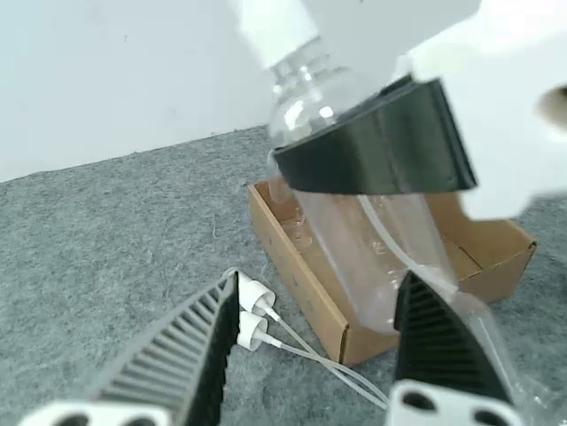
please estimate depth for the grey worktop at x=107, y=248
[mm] About 323 mm
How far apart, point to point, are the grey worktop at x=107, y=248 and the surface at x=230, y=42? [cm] About 23.9 cm
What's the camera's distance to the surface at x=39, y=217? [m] About 0.360 m
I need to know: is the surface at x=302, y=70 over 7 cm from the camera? Yes
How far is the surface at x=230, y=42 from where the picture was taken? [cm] About 41.1 cm
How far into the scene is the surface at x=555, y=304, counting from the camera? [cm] About 26.2 cm
